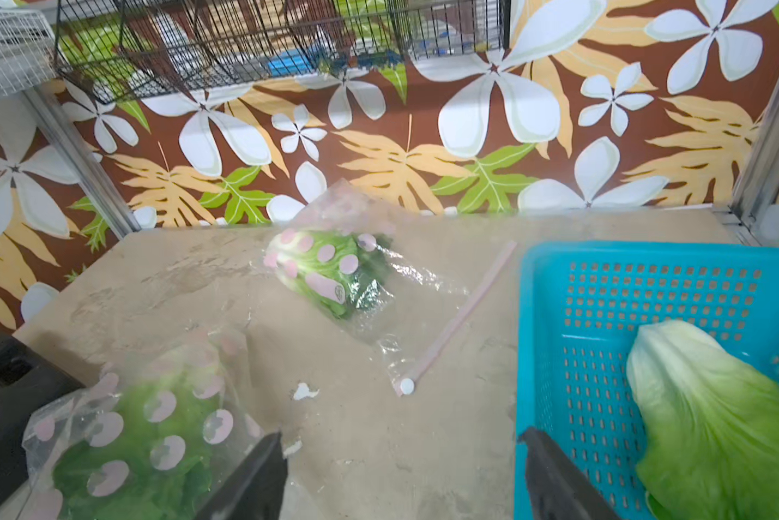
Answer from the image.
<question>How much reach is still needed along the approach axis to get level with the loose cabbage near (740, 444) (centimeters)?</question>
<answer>The loose cabbage near (740, 444) is 10.0 centimeters ahead.</answer>
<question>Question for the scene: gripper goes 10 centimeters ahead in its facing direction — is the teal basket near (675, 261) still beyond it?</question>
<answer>Yes.</answer>
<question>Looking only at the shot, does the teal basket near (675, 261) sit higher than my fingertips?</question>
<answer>Yes.</answer>
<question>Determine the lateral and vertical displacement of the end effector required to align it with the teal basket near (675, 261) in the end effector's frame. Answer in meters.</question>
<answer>The in-plane displacement from the gripper axis to the teal basket near (675, 261) amounts to 0.266 meters right and 0.088 meters down.</answer>
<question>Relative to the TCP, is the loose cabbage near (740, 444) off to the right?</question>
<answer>Yes.</answer>
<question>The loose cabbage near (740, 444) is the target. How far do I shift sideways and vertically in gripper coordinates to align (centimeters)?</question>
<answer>Move the gripper 22.1 centimeters right and 13.0 centimeters down.</answer>
